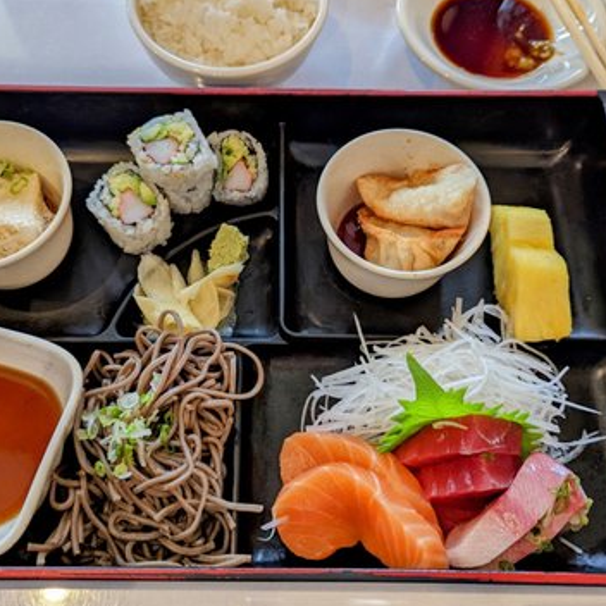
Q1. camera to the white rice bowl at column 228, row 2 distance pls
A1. Approx. 0.485 meters

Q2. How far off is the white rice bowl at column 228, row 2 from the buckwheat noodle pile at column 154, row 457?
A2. Approx. 0.217 meters

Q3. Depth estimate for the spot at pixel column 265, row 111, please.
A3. Approx. 0.474 meters

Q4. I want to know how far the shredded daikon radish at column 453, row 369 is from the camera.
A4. Approx. 0.443 meters

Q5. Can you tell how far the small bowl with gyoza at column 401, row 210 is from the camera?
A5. Approx. 0.445 meters

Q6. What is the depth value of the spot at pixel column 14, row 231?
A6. Approx. 0.439 meters

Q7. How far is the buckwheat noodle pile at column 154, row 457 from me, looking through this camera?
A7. Approx. 0.412 meters

